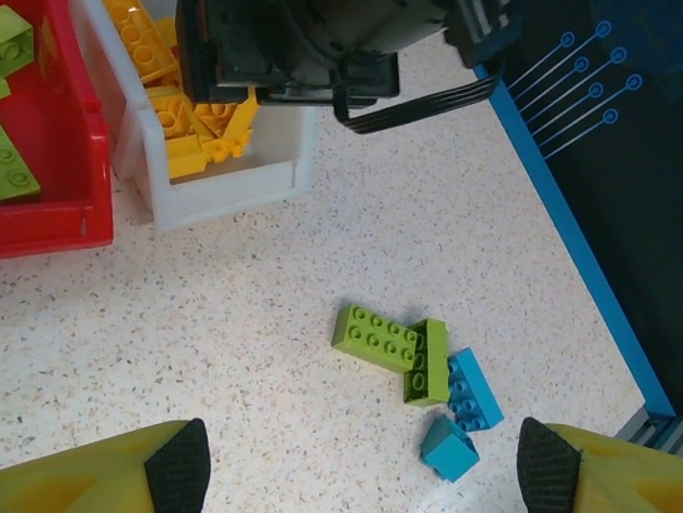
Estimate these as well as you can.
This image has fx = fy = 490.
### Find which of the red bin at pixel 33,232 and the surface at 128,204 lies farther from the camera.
the surface at 128,204

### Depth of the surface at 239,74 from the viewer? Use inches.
9.0 in

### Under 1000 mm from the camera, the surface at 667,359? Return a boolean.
true

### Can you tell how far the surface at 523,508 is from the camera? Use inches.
15.7 in

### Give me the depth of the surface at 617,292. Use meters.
0.608 m

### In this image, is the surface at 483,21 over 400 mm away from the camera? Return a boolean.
false

